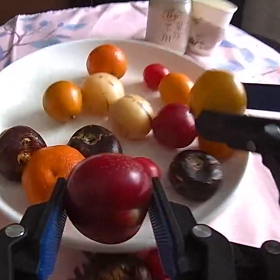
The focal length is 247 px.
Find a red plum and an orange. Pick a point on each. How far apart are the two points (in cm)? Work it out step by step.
Red plum: at (107, 194), depth: about 9.2 cm
Orange: at (46, 170), depth: about 14.4 cm
Offset across the image: about 3.7 cm
Depth offset = 14.4 - 9.2 = 5.2 cm
Distance = sqrt(offset across the image^2 + depth offset^2) = sqrt(3.7^2 + 5.2^2) = 6.4 cm
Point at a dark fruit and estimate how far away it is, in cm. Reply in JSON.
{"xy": [116, 277], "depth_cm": 12.3}
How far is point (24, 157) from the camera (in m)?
0.165
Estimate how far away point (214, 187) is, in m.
0.162
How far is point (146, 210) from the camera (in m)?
0.101
